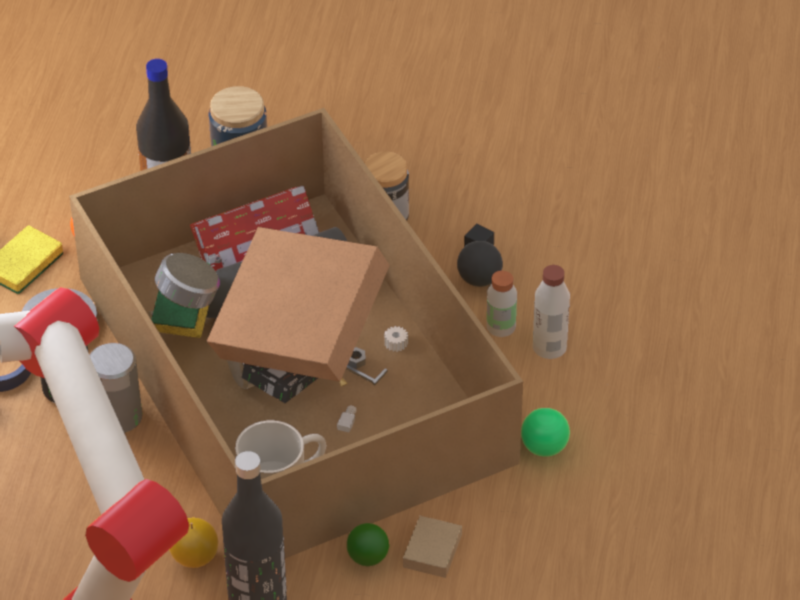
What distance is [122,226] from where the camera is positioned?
12.438ft

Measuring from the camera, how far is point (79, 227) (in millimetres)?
3719

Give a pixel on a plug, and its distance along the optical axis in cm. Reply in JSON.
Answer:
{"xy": [347, 419], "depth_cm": 362.8}

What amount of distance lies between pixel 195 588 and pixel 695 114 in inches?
45.87

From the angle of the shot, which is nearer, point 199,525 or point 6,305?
point 199,525

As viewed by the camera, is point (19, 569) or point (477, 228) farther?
point (477, 228)

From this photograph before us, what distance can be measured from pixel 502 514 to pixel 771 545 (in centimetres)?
36.0

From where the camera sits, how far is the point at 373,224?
12.425ft

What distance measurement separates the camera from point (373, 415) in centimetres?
364.8

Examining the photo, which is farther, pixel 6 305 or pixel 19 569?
pixel 6 305

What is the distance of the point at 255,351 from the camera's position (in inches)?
138.68

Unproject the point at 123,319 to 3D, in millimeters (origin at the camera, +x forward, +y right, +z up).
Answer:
(3664, -385, -27)

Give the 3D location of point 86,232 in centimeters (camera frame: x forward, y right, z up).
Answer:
(368.9, -44.0, 9.5)

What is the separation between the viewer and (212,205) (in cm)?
385.0

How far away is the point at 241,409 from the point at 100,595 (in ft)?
1.872

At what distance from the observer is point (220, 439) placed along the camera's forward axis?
3.400 meters

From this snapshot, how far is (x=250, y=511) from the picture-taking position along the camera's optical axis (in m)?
3.245

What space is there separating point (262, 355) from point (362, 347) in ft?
0.811

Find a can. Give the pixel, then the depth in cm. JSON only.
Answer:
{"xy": [187, 280], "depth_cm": 360.2}
